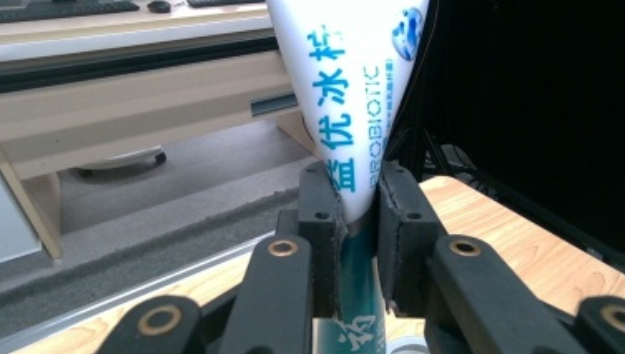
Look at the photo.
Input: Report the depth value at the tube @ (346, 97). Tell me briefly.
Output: The depth of the tube @ (346, 97) is 0.082m.
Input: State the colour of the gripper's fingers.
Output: black
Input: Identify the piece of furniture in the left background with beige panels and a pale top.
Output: a desk
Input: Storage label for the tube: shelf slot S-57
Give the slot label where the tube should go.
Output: S-57
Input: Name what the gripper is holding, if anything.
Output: a white and teal tube
